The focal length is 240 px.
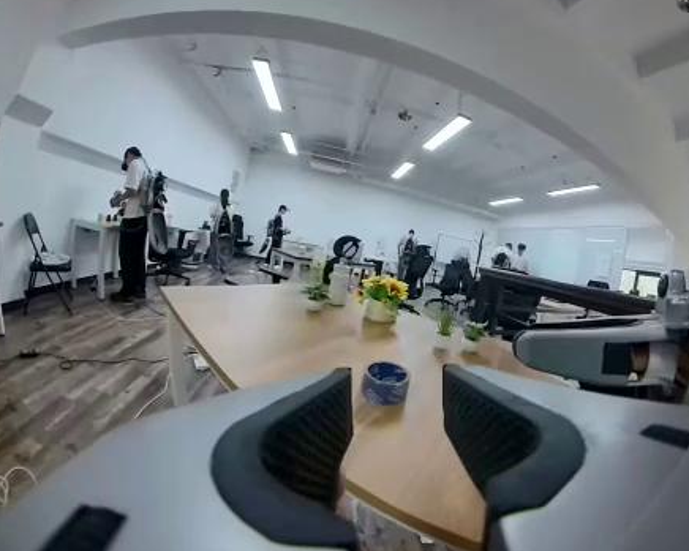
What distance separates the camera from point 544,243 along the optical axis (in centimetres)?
456.6

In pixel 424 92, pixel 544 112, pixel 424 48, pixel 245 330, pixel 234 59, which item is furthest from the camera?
pixel 424 92

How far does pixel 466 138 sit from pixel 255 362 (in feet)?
16.806

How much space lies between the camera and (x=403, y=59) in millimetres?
1077

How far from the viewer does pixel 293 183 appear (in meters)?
5.858

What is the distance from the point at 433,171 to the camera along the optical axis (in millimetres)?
5750

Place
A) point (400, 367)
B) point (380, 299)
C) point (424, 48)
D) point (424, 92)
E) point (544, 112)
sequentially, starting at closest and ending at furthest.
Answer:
point (400, 367)
point (380, 299)
point (424, 48)
point (544, 112)
point (424, 92)

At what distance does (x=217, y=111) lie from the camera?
3.885 meters

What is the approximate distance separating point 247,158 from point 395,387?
6937mm

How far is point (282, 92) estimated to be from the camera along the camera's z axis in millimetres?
3603

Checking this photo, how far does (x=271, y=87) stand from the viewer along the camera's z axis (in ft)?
8.827

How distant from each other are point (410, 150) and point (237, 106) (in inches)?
153.81

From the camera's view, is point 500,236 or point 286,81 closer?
point 286,81

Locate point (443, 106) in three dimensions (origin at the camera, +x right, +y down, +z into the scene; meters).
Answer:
(1.544, -2.852, 3.189)

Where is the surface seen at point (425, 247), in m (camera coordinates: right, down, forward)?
(1.203, -0.420, 3.392)

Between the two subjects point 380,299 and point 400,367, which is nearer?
point 400,367

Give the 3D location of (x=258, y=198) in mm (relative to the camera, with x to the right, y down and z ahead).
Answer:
(-2228, -1910, 5901)

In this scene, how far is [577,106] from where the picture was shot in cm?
98.1

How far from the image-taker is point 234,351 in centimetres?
51.7

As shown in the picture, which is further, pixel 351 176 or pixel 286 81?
pixel 351 176

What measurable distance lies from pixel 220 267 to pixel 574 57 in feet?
18.562

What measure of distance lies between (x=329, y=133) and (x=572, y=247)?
252.81 inches

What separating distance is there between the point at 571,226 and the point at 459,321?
3.960 meters
